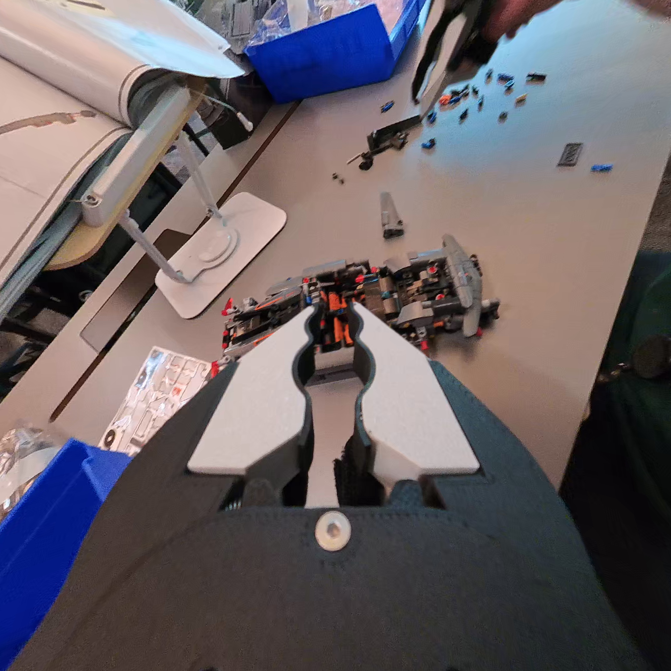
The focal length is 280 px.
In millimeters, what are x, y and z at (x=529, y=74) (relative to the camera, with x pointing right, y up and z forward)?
(260, 349, 376)

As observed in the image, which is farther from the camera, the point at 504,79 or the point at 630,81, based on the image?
the point at 504,79

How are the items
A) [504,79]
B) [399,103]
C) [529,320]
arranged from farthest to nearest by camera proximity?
1. [399,103]
2. [504,79]
3. [529,320]

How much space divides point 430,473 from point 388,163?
452 mm

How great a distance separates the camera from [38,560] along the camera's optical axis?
0.259m

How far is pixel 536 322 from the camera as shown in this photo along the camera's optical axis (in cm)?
25.0

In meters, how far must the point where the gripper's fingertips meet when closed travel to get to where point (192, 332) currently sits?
0.328

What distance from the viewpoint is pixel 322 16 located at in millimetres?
461

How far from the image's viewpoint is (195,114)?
287.6cm

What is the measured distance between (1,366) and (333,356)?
8.485 ft

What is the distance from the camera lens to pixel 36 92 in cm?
26.1

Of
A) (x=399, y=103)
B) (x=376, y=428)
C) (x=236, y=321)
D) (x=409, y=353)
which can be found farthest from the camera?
(x=399, y=103)

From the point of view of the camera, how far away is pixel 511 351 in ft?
0.813

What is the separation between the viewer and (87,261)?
40.18 inches

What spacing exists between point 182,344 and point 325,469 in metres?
0.277

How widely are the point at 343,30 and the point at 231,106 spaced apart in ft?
0.799

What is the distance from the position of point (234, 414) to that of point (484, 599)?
0.204 feet

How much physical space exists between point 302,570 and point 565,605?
39 mm

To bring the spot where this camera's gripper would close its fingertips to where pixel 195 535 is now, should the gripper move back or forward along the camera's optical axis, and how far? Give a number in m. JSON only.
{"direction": "back", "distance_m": 0.103}

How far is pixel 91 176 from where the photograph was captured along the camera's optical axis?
274 millimetres

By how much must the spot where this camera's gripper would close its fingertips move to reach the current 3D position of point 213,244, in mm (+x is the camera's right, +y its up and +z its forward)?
(-201, 135, 311)

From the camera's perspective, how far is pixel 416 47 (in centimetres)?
51.8

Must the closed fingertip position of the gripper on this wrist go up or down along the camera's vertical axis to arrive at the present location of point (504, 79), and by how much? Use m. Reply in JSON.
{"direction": "up", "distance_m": 0.343}

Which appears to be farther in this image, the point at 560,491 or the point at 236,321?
the point at 236,321

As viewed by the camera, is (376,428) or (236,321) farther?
(236,321)

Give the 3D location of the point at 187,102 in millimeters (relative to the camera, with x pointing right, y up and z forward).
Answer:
(-183, 288, 348)

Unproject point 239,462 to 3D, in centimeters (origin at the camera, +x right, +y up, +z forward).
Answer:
(-2.2, -2.9, 6.4)
